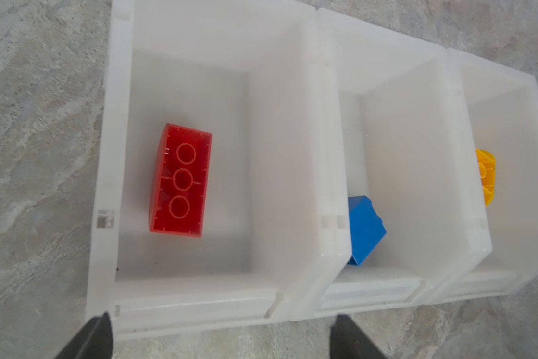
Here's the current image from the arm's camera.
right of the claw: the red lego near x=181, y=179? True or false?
False
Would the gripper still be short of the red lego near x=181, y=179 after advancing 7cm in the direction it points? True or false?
True
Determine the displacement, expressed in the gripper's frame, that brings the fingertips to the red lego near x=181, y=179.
Left 2.4cm, down 2.4cm and forward 11.7cm
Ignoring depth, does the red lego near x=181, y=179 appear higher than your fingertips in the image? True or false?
True
